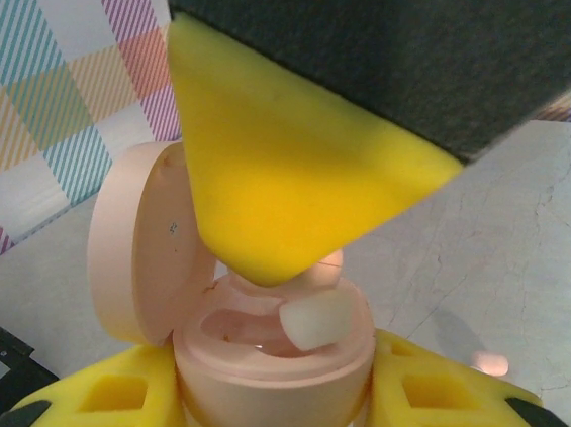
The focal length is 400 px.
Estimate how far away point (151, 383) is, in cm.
6.4
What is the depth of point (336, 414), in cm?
6.5
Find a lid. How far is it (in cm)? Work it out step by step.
Pixel: (138, 252)
Endpoints: (123, 154), (169, 338)
Size in pixels = √((169 − 123)² + (338 − 154)²) = 190 px
Actual size ≈ 3.4 cm
Depth = focal length × actual size / size in pixels = 400 × 3.4 / 190 = 7.2 cm
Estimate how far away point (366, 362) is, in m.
0.07
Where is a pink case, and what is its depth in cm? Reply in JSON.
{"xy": [270, 374], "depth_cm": 6.0}
